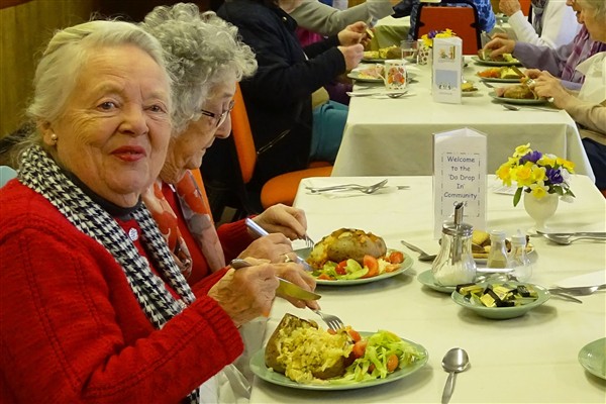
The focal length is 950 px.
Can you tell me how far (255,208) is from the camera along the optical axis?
3.66 m

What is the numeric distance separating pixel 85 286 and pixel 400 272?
706 mm

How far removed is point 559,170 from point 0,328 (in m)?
1.30

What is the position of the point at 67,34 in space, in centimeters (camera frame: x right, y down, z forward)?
(-36, -26, 146)

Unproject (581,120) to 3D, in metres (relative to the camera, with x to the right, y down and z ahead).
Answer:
(0.98, -0.29, 3.36)

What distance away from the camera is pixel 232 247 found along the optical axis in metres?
2.32

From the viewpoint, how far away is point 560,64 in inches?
188

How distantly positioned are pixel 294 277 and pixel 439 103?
199cm

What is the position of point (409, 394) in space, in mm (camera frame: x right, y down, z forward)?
(150, 271, 1343)

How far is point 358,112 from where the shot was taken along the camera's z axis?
336 cm

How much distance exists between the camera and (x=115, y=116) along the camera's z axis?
146cm

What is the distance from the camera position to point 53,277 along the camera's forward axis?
4.17 feet

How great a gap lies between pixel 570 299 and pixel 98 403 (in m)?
0.87

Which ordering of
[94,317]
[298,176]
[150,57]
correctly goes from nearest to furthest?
[94,317] < [150,57] < [298,176]

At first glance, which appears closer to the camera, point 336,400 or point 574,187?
point 336,400

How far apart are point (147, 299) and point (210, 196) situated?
2.24 metres

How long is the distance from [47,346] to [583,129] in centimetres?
277

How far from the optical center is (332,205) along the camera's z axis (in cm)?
240

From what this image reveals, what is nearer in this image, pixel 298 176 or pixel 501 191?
pixel 501 191

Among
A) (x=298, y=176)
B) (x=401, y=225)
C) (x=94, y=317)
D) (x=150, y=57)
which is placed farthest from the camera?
(x=298, y=176)

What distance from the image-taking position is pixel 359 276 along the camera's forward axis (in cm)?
180

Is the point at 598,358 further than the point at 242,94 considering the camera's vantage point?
No

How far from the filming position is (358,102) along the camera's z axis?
3.57m
